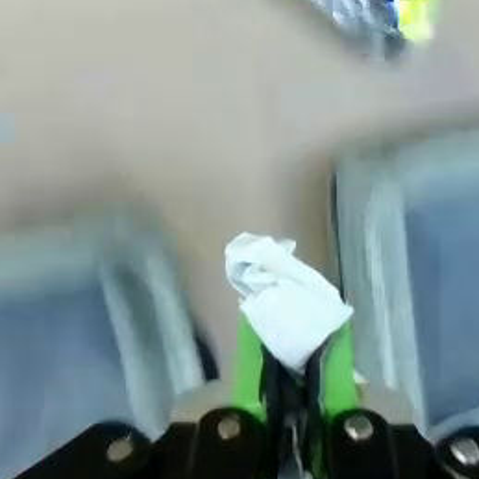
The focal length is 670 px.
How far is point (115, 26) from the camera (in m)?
0.332
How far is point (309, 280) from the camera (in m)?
0.139
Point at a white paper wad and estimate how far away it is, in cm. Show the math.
Position in the image: (287, 293)
Edges: (248, 322), (308, 267)
Apparent span = √((308 − 248)² + (322 − 267)²) = 81 px
True span ≈ 1.7 cm
Distance = focal length × true span ÷ apparent span = 670 × 1.7 ÷ 81 = 14.1 cm
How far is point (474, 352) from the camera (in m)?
0.382
